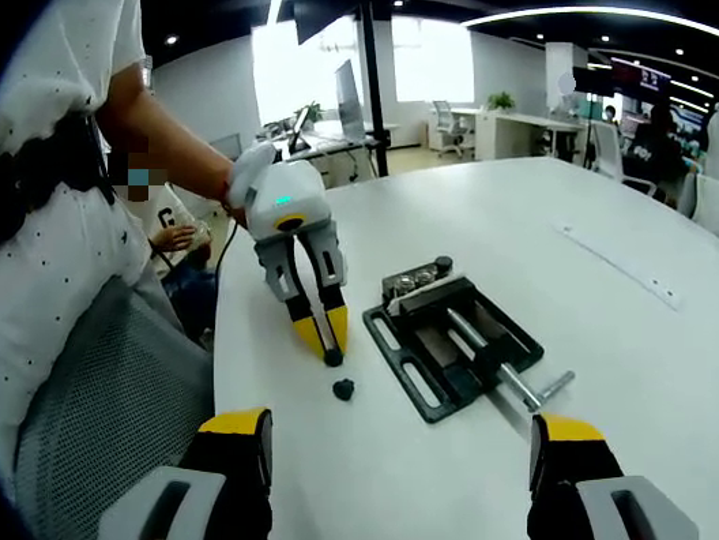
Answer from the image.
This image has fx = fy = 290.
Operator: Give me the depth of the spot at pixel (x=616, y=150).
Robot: 1.231 metres from the camera.
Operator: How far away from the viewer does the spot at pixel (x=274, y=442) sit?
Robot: The camera is 0.210 metres from the spot at pixel (x=274, y=442).
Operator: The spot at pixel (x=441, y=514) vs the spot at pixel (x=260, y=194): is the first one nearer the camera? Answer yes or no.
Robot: Yes.
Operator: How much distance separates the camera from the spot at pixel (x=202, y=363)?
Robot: I'd estimate 0.294 metres.
